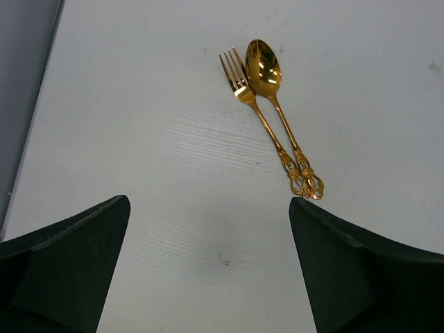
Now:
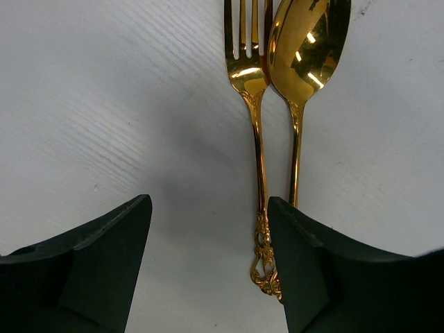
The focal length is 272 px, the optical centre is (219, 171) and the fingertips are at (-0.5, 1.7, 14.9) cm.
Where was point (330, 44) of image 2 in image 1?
[270, 64]
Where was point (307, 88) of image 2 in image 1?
[272, 87]
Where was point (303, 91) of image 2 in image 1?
[271, 89]
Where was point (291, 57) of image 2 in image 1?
[257, 76]
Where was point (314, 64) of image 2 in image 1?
[268, 75]
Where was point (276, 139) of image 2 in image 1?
[271, 116]
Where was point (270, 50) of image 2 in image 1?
[248, 78]
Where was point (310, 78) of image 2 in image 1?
[270, 82]
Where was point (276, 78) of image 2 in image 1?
[256, 88]
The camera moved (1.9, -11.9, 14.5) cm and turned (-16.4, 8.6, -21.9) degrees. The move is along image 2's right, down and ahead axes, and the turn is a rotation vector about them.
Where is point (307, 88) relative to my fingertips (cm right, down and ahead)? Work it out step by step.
Match in image 1: (272, 87)
Lens distortion: small
With the camera's turn undone = (272, 87) rotated by (16.4, -8.6, 21.9) degrees = (281, 19)
Disparity in y = 19 - 88 = -69 px
Pixels from centre = 19 - 171 = -152 px
Depth = (focal length * move down - pixels from centre * move ahead) / disparity = (272 * (-11.9) - (-152) * 14.5) / (-69) = (-3236.8 - (-2204)) / (-69) = -1032.8 / (-69) = 15.0 cm
Right of the camera = (x - centre x) * depth / focal length = (307 - 219) * 15.0 / 272 = 4.9 cm
Down from the camera = (y - centre y) * depth / focal length = (88 - 171) * 15.0 / 272 = -4.6 cm
From the fingertips = (right, down, depth) - fingertips = (4.9, -4.6, 15.0) - (-0.5, 1.7, 14.9) = (5.4, -6.3, 0.1) cm
If I closed now, would that point be between the fingertips? no
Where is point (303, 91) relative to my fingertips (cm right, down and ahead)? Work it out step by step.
Match in image 1: (271, 89)
Lens distortion: small
With the camera's turn undone = (271, 89) rotated by (16.4, -8.6, 21.9) degrees = (279, 21)
Disparity in y = 21 - 91 = -70 px
Pixels from centre = 21 - 171 = -150 px
Depth = (focal length * move down - pixels from centre * move ahead) / disparity = (272 * (-11.9) - (-150) * 14.5) / (-70) = (-3236.8 - (-2175)) / (-70) = -1061.8 / (-70) = 15.2 cm
Right of the camera = (x - centre x) * depth / focal length = (303 - 219) * 15.2 / 272 = 4.7 cm
Down from the camera = (y - centre y) * depth / focal length = (91 - 171) * 15.2 / 272 = -4.5 cm
From the fingertips = (right, down, depth) - fingertips = (4.7, -4.5, 15.2) - (-0.5, 1.7, 14.9) = (5.2, -6.2, 0.3) cm
If I closed now, would that point be between the fingertips? no
